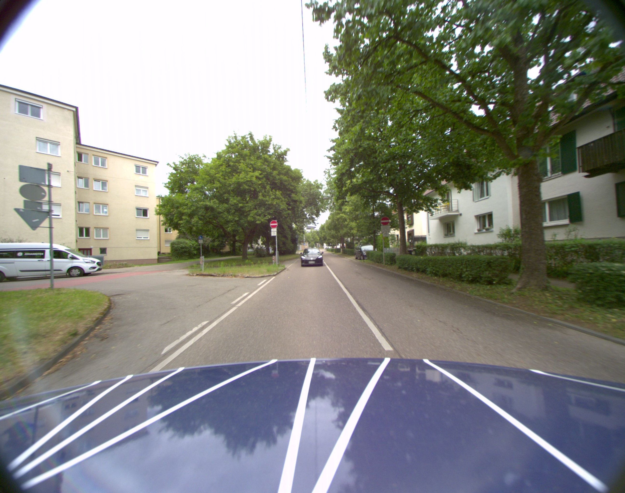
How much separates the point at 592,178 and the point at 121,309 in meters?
17.4

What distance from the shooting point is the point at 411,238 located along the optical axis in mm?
28133

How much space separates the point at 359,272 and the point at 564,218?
10.4 metres

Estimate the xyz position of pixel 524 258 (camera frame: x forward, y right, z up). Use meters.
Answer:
(5.40, 5.19, -0.23)

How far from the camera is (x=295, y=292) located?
26.8ft

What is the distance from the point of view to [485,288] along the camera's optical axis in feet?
21.4

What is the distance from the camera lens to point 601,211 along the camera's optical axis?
29.9 feet

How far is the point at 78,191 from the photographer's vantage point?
2507 cm

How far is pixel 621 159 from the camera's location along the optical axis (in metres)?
7.60

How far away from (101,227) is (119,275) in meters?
15.7

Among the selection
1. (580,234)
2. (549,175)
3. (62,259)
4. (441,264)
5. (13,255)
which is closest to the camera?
(441,264)

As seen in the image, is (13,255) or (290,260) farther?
(290,260)

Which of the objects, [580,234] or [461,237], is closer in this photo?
[580,234]

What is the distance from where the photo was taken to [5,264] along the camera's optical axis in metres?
12.9

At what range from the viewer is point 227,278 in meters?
12.6

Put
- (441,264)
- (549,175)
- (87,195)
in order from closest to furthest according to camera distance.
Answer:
(441,264) → (549,175) → (87,195)

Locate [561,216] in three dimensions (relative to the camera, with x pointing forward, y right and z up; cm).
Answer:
(1101, 1244, 162)

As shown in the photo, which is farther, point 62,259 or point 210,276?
point 62,259

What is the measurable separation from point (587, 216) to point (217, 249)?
171 ft

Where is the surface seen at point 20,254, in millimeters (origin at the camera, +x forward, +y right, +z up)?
(13239, -17692, -302)

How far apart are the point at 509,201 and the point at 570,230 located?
3.60m

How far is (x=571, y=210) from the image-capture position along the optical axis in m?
10.2

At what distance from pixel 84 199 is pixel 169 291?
2709 cm
